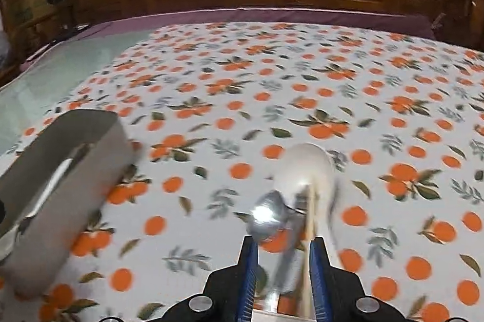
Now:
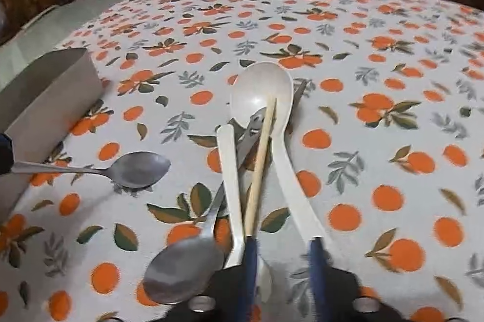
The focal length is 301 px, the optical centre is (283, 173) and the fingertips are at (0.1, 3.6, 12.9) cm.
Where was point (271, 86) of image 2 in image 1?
[313, 167]
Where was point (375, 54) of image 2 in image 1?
[396, 118]
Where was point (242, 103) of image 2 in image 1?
[287, 182]
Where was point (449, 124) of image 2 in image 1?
[466, 190]
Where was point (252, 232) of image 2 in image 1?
[309, 307]
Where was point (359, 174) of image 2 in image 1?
[393, 248]
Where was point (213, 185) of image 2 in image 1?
[269, 265]
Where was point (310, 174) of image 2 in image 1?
[353, 251]
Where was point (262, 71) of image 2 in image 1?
[304, 152]
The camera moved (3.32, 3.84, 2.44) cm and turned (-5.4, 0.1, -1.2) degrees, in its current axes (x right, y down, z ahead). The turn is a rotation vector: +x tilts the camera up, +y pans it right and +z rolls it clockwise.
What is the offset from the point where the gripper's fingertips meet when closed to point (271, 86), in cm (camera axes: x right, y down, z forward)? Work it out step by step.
Same point in image 1: (313, 167)
Lens distortion: small
Without the rotation = (313, 167) rotated by (5.4, -0.1, 1.2) degrees = (313, 139)
Parallax in y = 139 - 86 = 53 px
Pixels from centre = 139 - 173 = -34 px
Depth = (focal length × move down - pixels from centre × move ahead) / parallax = (301 × 3.84 - (-34) × 2.44) / 53 = (1155.84 - (-82.96)) / 53 = 1238.8 / 53 = 23.4 cm
Right of the camera = (x - centre x) × depth / focal length = (271 - 283) × 23.4 / 301 = -0.9 cm
Down from the camera = (y - centre y) × depth / focal length = (86 - 173) × 23.4 / 301 = -6.8 cm
Offset = (right, down, depth) - fingertips = (-0.9, -6.8, 23.4) - (0.1, 3.6, 12.9) = (-1.0, -10.4, 10.5) cm
Between the fingers? no
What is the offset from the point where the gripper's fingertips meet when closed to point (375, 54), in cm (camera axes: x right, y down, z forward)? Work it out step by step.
Same point in image 1: (396, 118)
Lens distortion: too large to triangulate
Estimated depth ≈ 30.4 cm
Right of the camera ≈ 10.3 cm
Down from the camera ≈ -13.2 cm
Offset = (right, down, depth) - fingertips = (10.3, -13.2, 30.4) - (0.1, 3.6, 12.9) = (10.2, -16.8, 17.5) cm
Between the fingers? no
